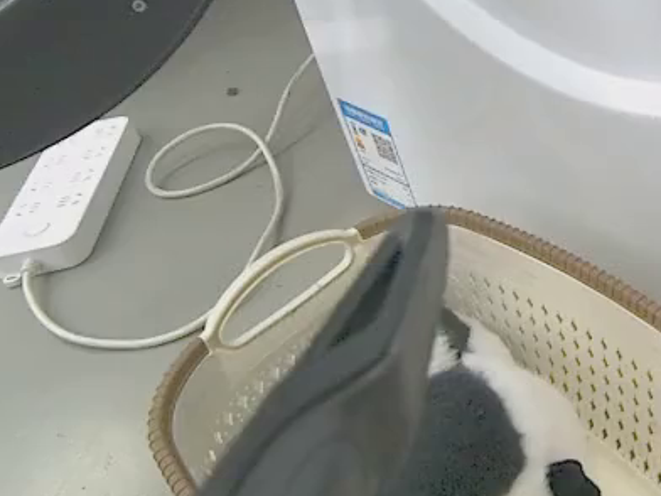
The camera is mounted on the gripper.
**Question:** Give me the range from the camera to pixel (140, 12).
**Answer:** Approximately 0.563 meters.

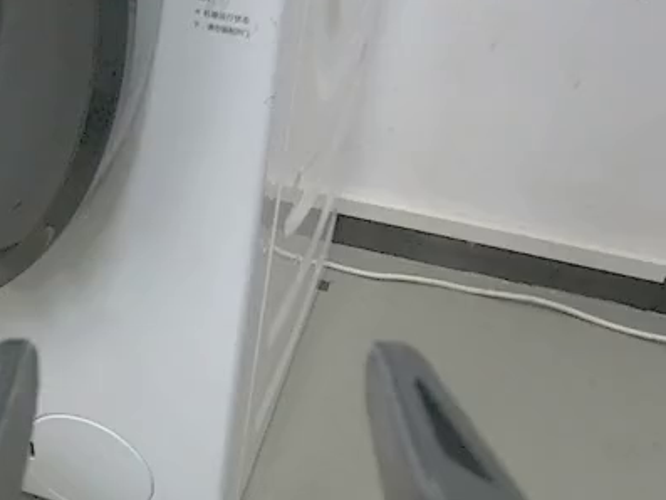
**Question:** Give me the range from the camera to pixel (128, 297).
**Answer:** Approximately 0.518 meters.

